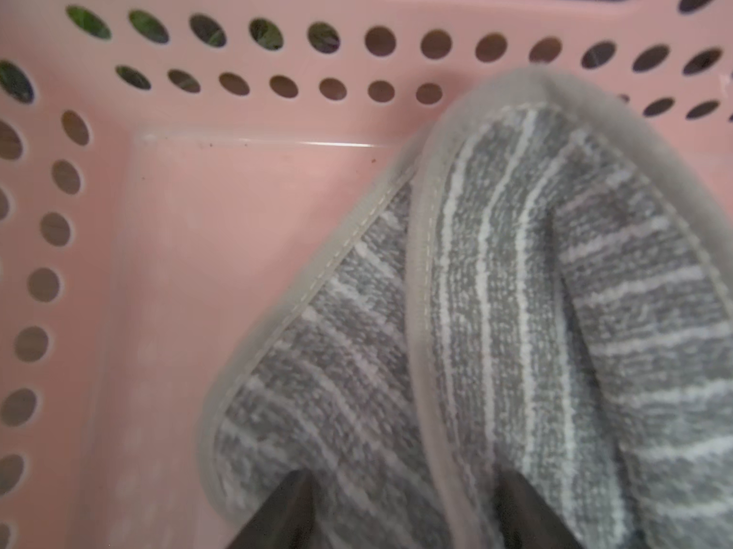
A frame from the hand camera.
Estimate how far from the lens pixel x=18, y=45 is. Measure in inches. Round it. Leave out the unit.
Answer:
4
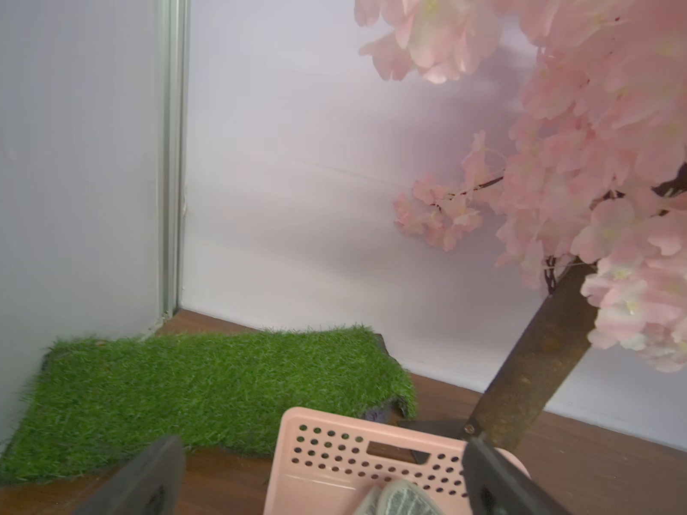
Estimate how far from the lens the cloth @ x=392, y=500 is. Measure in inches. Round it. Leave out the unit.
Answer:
11
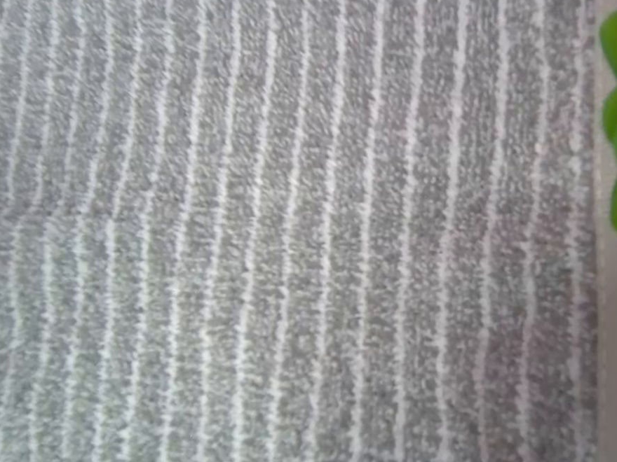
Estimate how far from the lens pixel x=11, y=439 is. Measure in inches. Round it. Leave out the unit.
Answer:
7
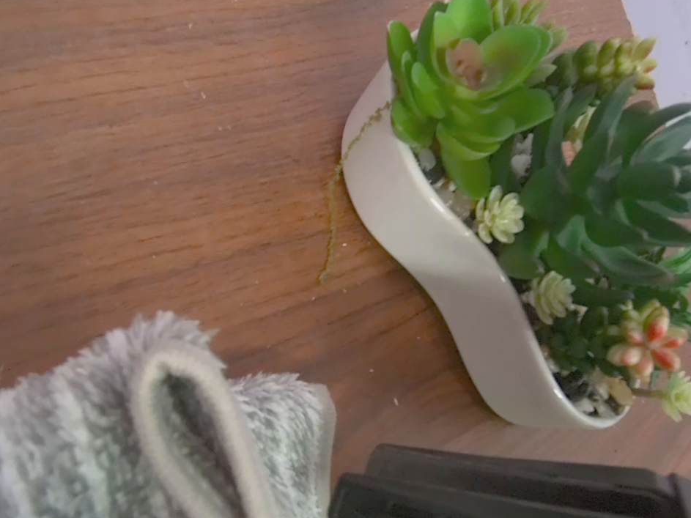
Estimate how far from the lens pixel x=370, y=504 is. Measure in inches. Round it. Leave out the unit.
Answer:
5
